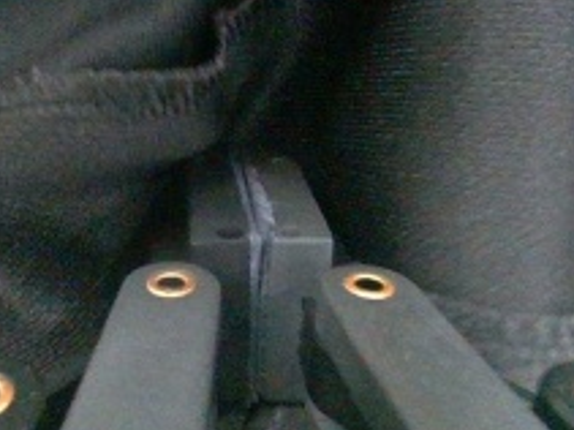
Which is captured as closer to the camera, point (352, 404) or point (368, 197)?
point (352, 404)

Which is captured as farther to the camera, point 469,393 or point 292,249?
point 292,249

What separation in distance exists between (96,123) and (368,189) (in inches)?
1.80

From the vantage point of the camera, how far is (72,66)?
0.294 feet

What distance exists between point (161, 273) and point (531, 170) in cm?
5.6

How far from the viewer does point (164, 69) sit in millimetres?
96

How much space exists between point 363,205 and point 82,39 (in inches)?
2.10

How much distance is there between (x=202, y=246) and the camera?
85 mm

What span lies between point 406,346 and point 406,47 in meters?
0.048

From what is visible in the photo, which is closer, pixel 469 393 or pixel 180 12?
pixel 469 393

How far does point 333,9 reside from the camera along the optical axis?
10.2 centimetres

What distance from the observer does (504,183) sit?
92 mm

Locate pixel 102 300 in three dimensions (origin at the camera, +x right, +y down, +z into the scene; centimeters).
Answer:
(-3.4, 1.6, 10.6)

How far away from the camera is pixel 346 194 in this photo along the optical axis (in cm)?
10.4

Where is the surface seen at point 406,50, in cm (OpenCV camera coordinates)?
(1.8, -2.5, 9.5)

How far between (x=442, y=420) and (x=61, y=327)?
0.218 ft

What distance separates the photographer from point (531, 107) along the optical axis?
0.091 m

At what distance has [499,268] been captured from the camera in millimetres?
93

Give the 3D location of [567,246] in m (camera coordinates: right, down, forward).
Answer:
(0.041, 0.005, 0.095)

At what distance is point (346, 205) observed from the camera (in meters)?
0.105

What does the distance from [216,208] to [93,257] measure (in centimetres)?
2.7
